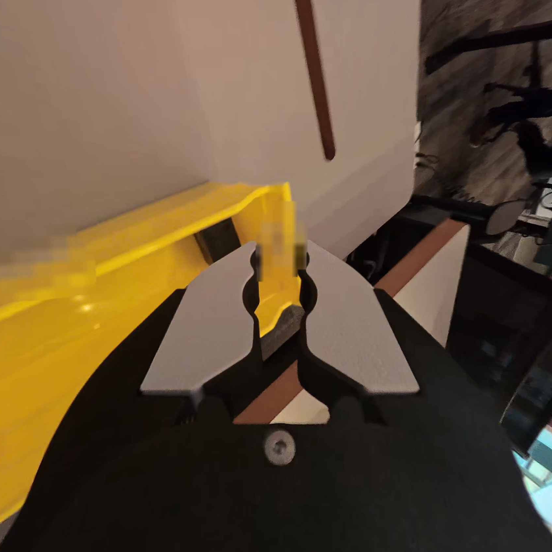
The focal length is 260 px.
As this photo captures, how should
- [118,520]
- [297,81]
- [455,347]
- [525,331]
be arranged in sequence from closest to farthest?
[118,520] < [297,81] < [525,331] < [455,347]

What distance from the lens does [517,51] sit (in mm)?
1690

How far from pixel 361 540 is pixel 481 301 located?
802 mm

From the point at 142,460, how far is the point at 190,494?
0.036 ft

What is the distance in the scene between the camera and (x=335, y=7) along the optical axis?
0.746 ft

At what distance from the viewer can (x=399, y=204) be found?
1.418 feet

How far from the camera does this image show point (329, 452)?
0.165 feet

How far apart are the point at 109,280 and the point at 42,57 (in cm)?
14.7

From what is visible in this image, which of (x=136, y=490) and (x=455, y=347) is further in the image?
(x=455, y=347)

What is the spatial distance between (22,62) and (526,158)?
2.522 m

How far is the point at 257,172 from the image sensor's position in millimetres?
258

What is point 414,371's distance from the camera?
2.67 inches

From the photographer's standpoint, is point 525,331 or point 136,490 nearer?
point 136,490

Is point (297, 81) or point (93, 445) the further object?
point (297, 81)

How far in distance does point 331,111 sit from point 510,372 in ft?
2.304

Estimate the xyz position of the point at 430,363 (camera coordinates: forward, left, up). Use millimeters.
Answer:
(70, -40, -22)

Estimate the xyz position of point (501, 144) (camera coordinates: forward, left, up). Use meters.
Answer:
(2.193, -1.961, 1.152)

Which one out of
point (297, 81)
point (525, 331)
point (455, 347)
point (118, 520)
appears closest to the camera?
point (118, 520)

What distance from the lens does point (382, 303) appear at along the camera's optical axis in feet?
0.291

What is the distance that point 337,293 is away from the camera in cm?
9.3

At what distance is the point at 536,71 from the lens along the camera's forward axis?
1684 millimetres

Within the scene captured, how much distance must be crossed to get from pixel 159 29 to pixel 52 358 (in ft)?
0.828

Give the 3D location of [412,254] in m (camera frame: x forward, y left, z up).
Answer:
(0.382, -0.200, 0.034)
